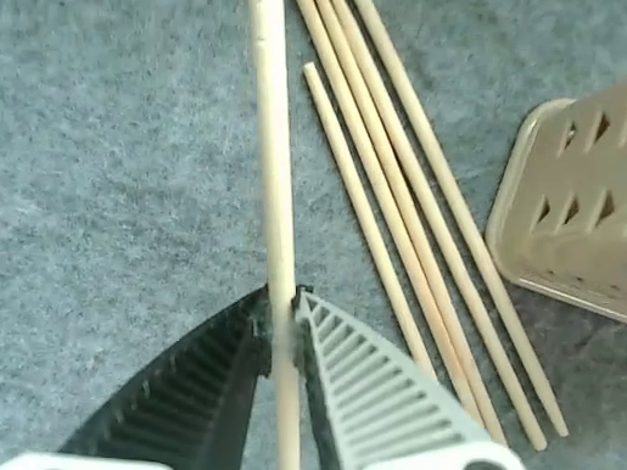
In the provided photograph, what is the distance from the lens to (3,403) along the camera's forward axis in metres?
0.190

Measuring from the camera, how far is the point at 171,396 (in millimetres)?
93

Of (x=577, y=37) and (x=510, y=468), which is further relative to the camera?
(x=577, y=37)

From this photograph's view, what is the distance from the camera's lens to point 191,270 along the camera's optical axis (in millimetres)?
199

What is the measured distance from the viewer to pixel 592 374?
0.221 metres

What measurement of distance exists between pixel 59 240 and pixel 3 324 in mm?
35

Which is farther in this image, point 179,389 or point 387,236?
point 387,236

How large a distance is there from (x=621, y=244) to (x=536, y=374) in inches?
3.39

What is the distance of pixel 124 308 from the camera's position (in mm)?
196

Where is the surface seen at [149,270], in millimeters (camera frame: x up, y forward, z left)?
(-13, 197, 59)

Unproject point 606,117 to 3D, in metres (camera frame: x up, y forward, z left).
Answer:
(0.035, 0.169, -0.088)

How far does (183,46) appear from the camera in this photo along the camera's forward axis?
0.196m

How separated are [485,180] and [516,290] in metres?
0.044

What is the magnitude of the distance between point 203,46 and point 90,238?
80 mm

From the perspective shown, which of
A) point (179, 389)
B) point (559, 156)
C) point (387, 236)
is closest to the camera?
point (179, 389)

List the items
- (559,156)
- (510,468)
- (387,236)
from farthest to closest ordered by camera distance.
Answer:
(387,236), (559,156), (510,468)

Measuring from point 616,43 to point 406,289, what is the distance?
127 mm

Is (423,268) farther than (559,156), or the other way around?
(423,268)

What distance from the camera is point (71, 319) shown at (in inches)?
7.62

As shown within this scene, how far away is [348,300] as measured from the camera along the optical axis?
207mm

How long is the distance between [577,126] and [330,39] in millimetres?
90

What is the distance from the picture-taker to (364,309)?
0.684 feet

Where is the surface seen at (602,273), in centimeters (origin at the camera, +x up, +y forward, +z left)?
(-1.0, 15.5, -7.9)
